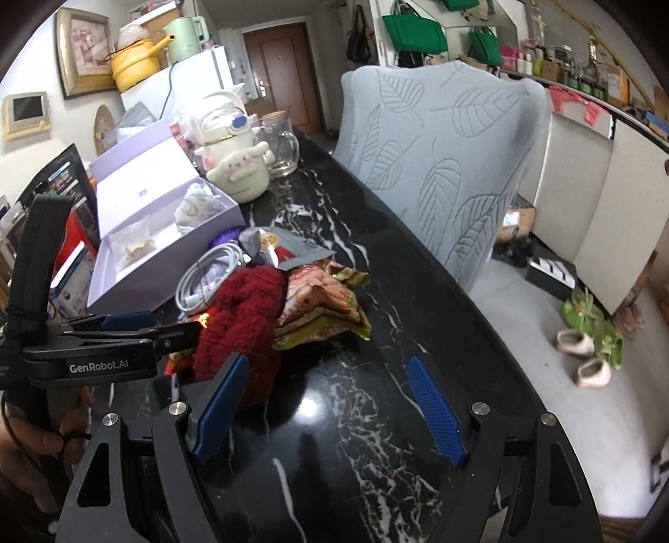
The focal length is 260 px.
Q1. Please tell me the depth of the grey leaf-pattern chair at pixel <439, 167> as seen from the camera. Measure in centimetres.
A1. 32.2 cm

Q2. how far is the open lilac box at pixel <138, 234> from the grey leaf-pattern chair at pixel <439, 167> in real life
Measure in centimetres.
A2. 48.2 cm

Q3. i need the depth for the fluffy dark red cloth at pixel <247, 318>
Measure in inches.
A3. 5.8 in

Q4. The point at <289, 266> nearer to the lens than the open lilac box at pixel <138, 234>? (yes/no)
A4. Yes

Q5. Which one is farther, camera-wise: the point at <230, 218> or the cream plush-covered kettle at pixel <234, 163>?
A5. The cream plush-covered kettle at pixel <234, 163>

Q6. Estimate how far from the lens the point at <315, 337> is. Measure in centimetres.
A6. 18.0 cm

